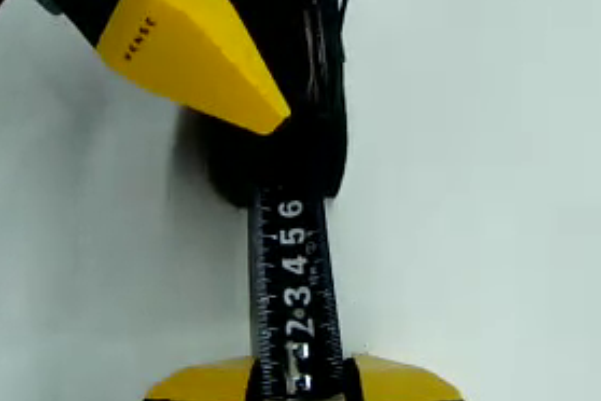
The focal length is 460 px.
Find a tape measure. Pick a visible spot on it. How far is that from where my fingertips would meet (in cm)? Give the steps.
Where the fingertips would meet: at (305, 352), depth ≈ 12.5 cm
Tape measure: at (296, 326), depth ≈ 11.7 cm
Forward = object depth - fingertip depth = 11.7 - 12.5 = -0.8 cm
Right of the fingertips ≈ -0.3 cm
Down from the fingertips ≈ -1.2 cm
Distance = sqrt(forward^2 + right^2 + down^2) = sqrt((-0.8)^2 + (-0.3)^2 + (-1.2)^2) = 1.5 cm
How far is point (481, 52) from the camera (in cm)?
19.8
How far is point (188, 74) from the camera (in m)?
0.098
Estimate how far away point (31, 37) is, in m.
0.248
